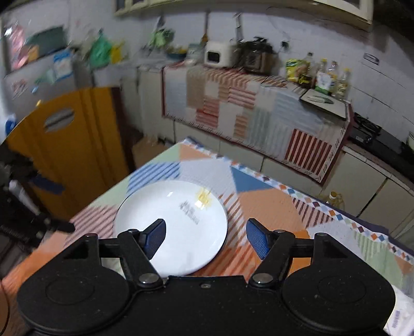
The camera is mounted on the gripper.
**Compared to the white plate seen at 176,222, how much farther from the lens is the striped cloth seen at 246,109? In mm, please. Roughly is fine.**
roughly 782 millimetres

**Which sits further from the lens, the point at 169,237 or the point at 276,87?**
the point at 276,87

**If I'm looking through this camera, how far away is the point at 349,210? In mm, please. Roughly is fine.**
roughly 1010 millimetres

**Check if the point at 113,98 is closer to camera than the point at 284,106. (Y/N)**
Y

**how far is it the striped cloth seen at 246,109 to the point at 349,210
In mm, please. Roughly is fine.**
roughly 969 millimetres

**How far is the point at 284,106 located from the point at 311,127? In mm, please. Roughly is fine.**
roughly 191 millimetres

